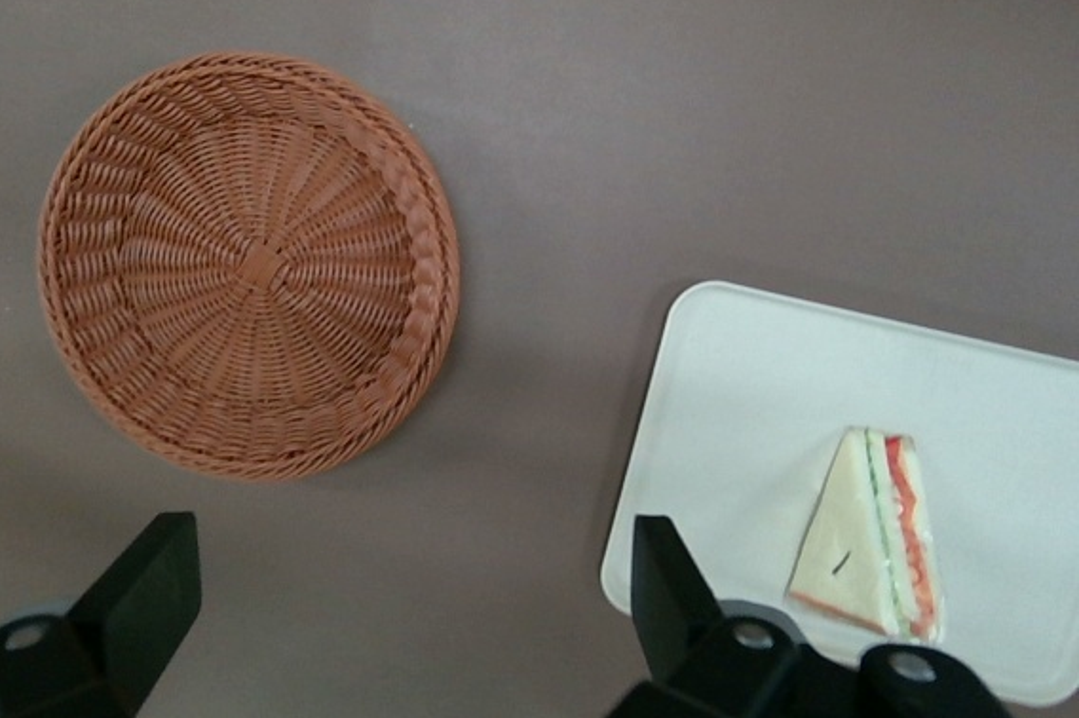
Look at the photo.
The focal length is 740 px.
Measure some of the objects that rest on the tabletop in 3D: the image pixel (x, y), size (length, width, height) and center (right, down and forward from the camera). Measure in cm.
- round wicker basket: [247, 264]; [28.2, 28.0, 6.0]; [-19.9, -6.2, 50.6] cm

